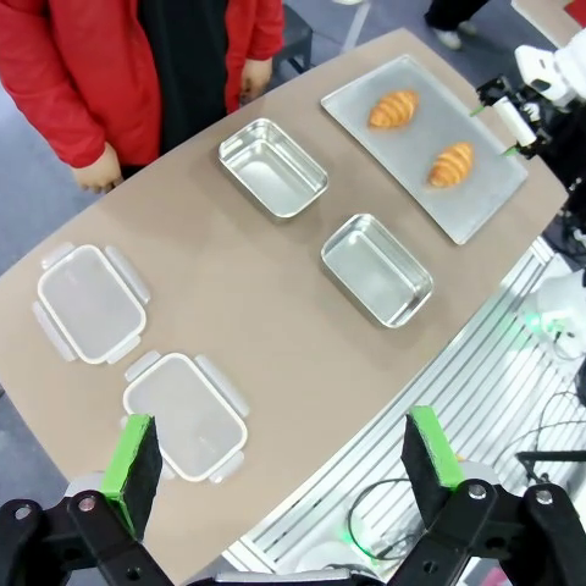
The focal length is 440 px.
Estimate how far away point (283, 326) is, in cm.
72.6
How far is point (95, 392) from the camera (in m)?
0.653
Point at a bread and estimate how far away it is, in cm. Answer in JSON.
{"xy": [451, 167], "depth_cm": 81.3}
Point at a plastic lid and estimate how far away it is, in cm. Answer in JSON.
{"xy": [202, 432], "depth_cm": 66.2}
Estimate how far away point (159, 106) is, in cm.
70.6
